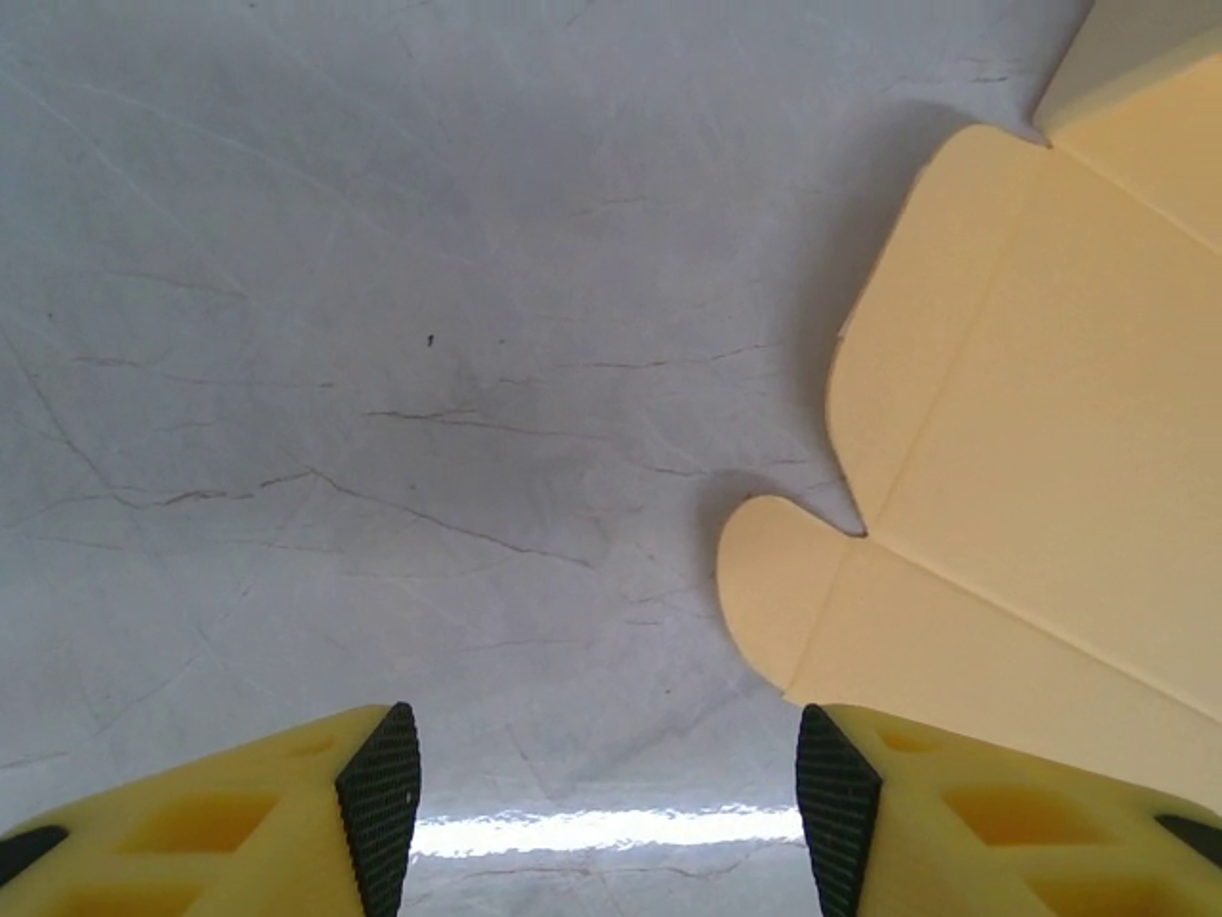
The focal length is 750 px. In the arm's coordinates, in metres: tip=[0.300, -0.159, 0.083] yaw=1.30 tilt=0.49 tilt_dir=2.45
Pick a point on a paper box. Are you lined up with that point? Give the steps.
Paper box: at (1032, 440)
Spot straight below the gripper: (538, 625)
Offset right in the picture ≈ 0.116 m
Offset up in the picture ≈ 0.038 m
Picture right, in the arm's axes = (cos(yaw), sin(yaw)) = (cos(1.30), sin(1.30)) = (0.267, 0.964)
Picture up, in the arm's axes = (-sin(yaw), cos(yaw)) = (-0.964, 0.267)
Move = offset right × picture right + offset up × picture up = 0.116 × (0.267, 0.964) + 0.038 × (-0.964, 0.267) = (-0.006, 0.122) m
Target = tip + move = (0.300, -0.159) + (-0.006, 0.122) = (0.294, -0.037) m
Length of the move = √((-0.006)² + 0.122²) = 0.122 m
Lined up (within 0.02 m)? 0.122 ≥ 0.02, so no
